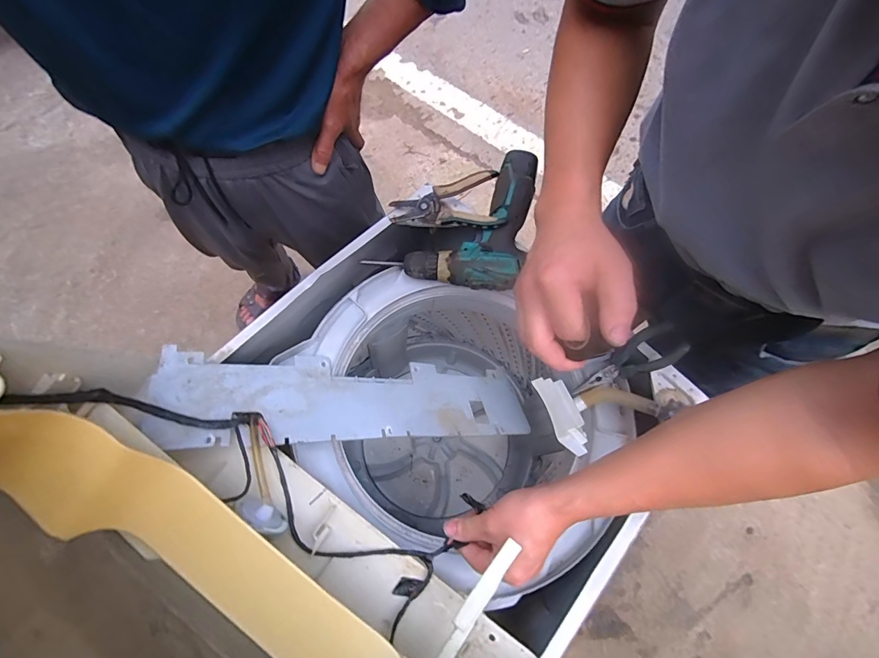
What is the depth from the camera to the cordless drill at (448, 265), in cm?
59.1
